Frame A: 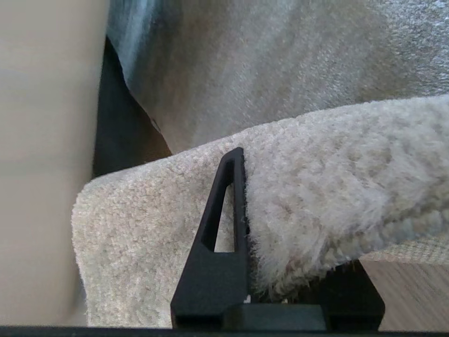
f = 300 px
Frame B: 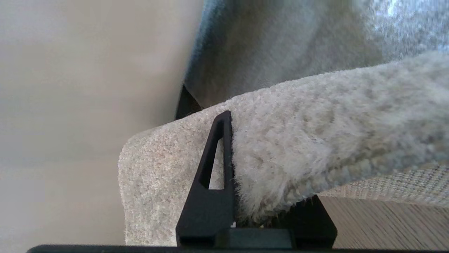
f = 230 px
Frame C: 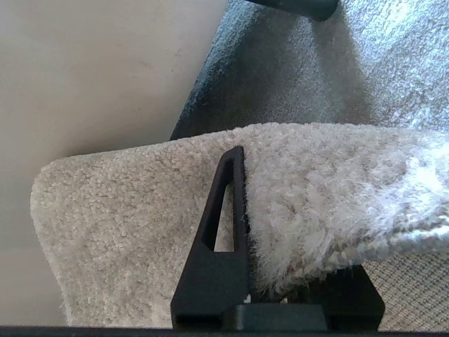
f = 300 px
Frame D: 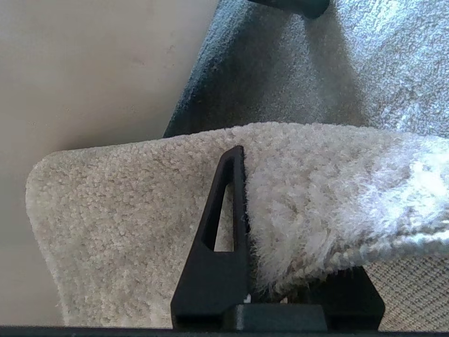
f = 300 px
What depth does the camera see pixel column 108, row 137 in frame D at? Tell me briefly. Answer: 10.0 in.
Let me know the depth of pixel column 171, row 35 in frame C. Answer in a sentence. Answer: It's roughly 8.5 in from the lens.
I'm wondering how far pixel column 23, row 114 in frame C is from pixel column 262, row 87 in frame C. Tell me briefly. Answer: About 12.4 in.
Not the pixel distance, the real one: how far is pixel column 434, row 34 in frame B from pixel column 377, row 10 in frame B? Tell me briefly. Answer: Just about 2.7 in.
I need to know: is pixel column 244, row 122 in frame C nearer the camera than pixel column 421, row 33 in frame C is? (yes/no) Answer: No
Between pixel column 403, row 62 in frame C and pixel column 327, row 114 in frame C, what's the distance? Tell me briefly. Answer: Approximately 3.8 in.
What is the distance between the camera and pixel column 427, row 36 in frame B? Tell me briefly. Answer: Maybe 9.9 in.
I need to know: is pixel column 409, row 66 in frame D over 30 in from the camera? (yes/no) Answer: No
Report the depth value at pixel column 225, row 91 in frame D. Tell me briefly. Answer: 19.0 in.
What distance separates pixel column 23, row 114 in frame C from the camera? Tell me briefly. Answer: Approximately 8.0 in.
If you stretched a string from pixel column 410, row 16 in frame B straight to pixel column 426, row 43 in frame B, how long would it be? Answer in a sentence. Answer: They're about 1.5 in apart.
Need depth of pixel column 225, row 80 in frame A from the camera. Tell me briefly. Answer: Roughly 14.6 in from the viewpoint.
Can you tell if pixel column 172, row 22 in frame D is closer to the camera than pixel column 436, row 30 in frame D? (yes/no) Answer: Yes
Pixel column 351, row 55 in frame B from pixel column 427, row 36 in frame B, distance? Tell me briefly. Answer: Close to 3.0 in.
